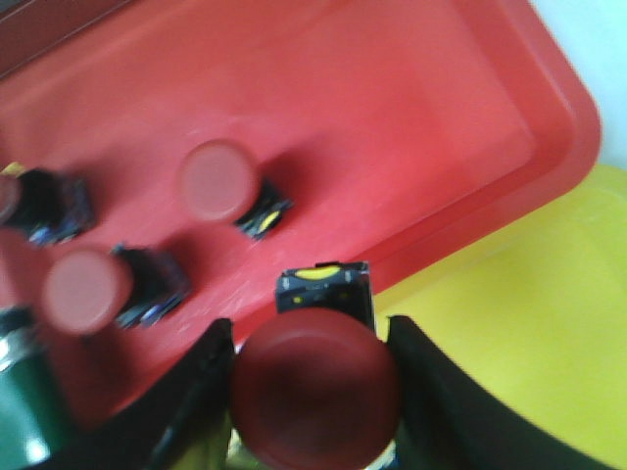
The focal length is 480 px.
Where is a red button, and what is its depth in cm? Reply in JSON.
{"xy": [316, 400], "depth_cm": 9.1}
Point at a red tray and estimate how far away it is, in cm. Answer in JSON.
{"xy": [414, 124], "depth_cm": 28.6}
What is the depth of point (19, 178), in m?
0.26
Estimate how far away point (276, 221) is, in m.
0.28
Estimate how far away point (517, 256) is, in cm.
26.9
